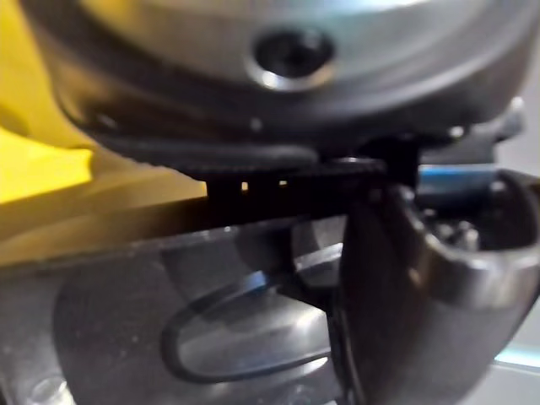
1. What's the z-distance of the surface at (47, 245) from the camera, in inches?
3.0 in
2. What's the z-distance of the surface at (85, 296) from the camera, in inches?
3.2 in
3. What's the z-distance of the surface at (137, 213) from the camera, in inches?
3.4 in
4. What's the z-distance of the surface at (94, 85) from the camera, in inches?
1.9 in
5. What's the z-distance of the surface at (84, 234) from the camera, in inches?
3.2 in
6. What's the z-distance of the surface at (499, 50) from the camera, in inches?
1.7 in
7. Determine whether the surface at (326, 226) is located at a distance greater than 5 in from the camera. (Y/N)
N
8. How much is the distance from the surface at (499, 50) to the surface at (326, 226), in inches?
2.4 in
